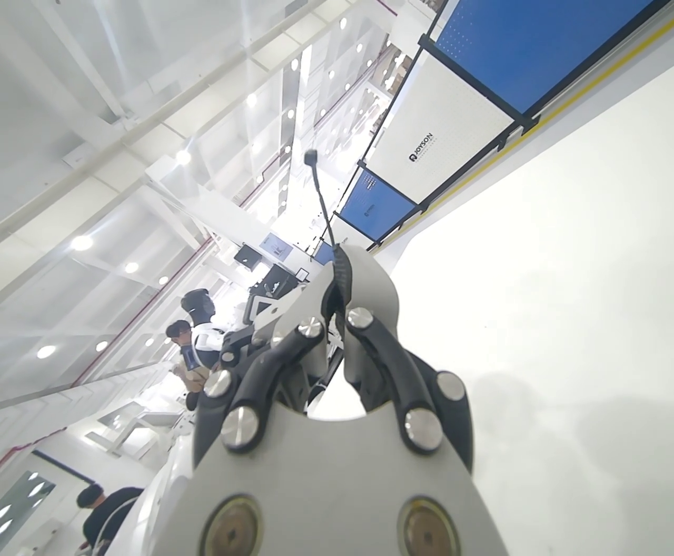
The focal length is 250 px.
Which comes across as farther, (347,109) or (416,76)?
(347,109)

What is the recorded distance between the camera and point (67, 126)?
4.53 meters

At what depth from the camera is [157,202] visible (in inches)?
235.29

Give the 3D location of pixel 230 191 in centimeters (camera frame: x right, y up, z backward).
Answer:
(-353.2, 235.3, -750.3)

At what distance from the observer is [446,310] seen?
33.8cm

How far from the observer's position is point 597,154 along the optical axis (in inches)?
10.46

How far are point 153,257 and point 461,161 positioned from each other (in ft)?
26.96

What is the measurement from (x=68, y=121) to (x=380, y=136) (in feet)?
20.26

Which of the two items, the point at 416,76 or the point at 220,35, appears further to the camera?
the point at 220,35

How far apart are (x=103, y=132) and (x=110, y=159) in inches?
21.59

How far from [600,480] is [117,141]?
761.4 cm

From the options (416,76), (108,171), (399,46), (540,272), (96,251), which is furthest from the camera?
(399,46)

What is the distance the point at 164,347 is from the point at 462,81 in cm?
966.6

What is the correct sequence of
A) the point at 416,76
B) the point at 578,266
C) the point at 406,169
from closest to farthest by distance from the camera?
the point at 578,266
the point at 416,76
the point at 406,169

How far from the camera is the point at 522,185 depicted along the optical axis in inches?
14.31

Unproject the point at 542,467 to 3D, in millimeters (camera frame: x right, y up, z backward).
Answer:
(125, -127, -148)

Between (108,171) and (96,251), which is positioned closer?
(108,171)

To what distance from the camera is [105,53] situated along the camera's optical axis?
425.5cm

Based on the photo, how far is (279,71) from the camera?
630.8 centimetres

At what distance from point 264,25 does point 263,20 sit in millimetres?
95

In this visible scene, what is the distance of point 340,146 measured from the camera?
777.3cm

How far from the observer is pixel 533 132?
6.101ft

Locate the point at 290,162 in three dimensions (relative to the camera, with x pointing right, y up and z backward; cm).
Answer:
(-169.0, 346.1, -791.8)
